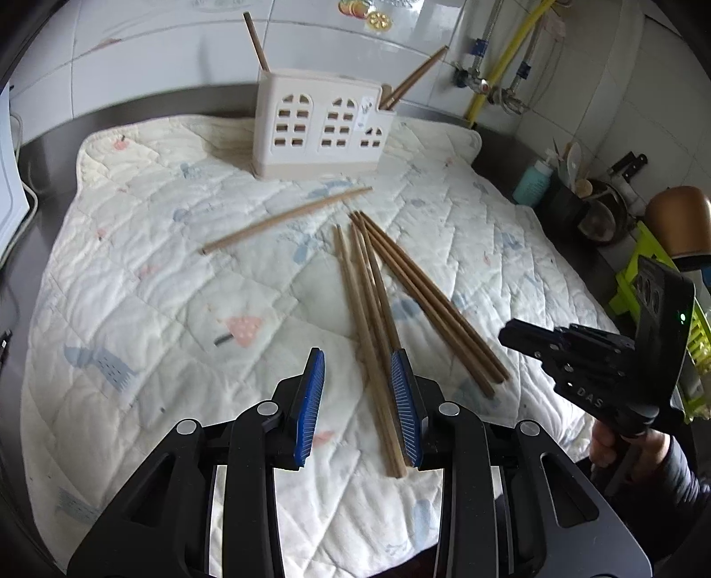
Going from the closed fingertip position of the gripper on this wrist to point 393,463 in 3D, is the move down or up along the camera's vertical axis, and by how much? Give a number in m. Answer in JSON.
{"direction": "down", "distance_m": 0.078}

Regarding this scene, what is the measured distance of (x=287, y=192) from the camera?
0.312 metres

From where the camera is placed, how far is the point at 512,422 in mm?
182

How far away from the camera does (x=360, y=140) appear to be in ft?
1.119

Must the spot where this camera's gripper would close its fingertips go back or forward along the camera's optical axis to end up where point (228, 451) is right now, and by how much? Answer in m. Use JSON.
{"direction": "back", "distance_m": 0.071}

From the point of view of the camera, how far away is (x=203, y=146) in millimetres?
324

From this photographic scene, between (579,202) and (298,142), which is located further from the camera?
(579,202)

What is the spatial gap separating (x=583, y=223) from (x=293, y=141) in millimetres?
664

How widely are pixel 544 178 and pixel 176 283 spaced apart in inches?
26.94

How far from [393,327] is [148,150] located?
16.37 inches

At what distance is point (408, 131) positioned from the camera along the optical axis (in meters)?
0.450

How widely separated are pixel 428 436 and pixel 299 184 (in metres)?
0.331

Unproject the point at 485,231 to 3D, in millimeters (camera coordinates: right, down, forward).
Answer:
(190, -83, 373)

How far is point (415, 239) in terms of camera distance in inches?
12.21

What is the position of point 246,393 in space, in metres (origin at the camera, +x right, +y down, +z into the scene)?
(-0.071, 0.067, 0.155)

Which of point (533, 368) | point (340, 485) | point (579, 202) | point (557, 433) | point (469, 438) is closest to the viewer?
point (469, 438)

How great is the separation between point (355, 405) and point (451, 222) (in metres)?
0.290

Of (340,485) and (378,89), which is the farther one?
(378,89)

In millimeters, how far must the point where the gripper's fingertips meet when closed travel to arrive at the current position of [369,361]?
65

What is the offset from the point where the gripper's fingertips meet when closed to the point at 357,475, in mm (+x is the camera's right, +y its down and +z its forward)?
(0, 80, 8)

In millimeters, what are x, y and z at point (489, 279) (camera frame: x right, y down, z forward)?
(154, -9, 296)

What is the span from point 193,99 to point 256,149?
0.147 m

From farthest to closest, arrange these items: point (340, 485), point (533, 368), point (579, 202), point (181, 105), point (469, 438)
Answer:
point (579, 202), point (181, 105), point (533, 368), point (340, 485), point (469, 438)

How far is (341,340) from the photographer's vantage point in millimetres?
201

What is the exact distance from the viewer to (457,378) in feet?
0.661

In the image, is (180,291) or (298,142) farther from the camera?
(298,142)

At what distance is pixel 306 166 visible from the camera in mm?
334
